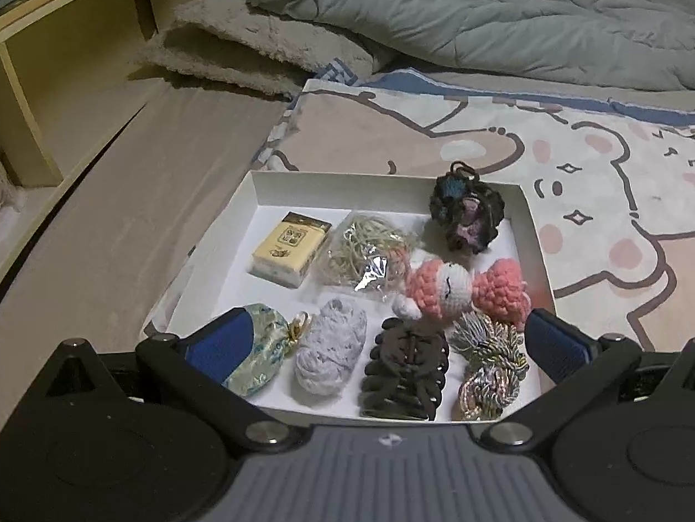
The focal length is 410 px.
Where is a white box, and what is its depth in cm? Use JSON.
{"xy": [216, 282], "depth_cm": 38.2}
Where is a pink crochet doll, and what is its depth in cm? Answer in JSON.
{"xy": [498, 290], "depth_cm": 32.8}
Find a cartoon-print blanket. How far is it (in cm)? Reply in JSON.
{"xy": [646, 215], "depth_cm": 46.2}
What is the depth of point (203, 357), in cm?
10.0
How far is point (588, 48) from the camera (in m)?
0.75
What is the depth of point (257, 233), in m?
0.45
